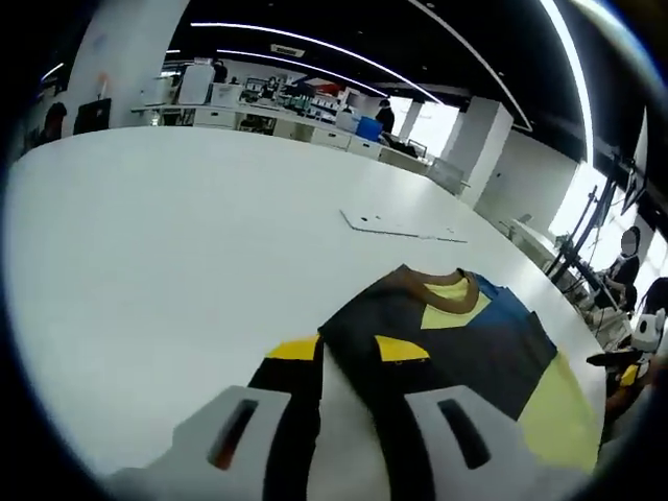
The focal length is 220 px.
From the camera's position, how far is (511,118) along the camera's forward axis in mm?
2936

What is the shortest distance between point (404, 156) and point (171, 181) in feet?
8.643

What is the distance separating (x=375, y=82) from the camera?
528.3 cm

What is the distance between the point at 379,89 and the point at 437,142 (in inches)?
105.84

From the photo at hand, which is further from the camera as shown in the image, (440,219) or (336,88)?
(336,88)

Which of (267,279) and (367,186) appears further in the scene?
(367,186)

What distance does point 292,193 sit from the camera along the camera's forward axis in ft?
1.063

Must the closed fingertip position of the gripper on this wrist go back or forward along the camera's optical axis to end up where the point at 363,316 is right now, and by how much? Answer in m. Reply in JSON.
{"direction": "forward", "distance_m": 0.036}

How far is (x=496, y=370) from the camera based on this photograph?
143 mm

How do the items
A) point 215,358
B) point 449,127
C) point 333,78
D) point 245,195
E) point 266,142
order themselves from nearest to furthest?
1. point 215,358
2. point 245,195
3. point 266,142
4. point 449,127
5. point 333,78

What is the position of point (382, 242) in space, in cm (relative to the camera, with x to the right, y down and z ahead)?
(5.1, -0.5, 28.8)

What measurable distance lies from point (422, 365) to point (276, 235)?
18.7 centimetres

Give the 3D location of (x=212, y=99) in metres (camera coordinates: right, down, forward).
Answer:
(-1.106, -1.229, 1.298)

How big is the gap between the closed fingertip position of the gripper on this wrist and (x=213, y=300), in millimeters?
91

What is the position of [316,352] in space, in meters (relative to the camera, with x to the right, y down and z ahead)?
(-0.013, 0.051, 0.096)

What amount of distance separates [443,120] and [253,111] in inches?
186.97

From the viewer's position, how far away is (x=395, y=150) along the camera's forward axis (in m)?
2.311

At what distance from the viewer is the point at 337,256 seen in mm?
230

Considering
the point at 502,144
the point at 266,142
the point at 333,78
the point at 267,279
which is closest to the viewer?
the point at 267,279

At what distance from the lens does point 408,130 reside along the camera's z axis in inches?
215.91

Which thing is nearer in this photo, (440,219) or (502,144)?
(440,219)

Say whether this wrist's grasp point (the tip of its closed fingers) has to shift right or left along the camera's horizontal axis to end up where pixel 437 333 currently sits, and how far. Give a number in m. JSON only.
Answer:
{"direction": "right", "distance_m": 0.086}

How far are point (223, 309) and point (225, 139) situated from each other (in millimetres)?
572

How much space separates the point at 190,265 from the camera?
0.147 meters

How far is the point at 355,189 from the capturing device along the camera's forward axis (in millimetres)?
441

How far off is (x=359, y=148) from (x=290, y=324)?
2.263 metres

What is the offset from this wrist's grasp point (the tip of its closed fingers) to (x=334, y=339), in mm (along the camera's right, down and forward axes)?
(-4, 11, 12)
